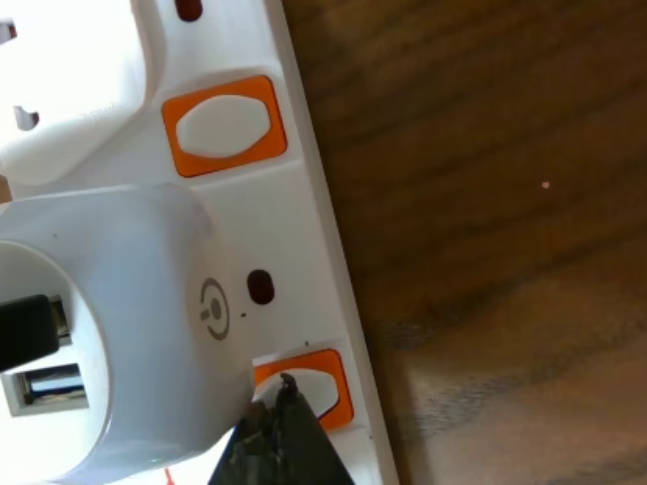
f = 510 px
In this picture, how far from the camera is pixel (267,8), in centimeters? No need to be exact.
About 10 cm from the camera.

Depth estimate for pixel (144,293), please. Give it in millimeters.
Somewhere near 66 mm.

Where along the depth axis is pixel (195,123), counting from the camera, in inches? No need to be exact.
Around 4 in.

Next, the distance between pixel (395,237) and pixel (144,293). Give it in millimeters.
They're about 62 mm apart.

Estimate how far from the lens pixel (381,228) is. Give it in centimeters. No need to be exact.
11 cm.

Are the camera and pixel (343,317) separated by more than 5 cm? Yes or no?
Yes

